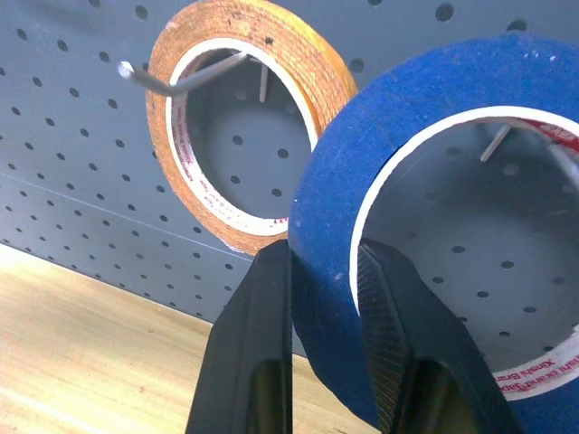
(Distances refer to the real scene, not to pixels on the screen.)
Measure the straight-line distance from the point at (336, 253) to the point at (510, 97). 57 mm
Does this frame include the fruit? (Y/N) N
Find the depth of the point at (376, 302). 78 mm
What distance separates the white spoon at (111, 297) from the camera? I don't see any white spoon in this image.
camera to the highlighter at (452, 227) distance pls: I can't tell, because I don't see any highlighter.
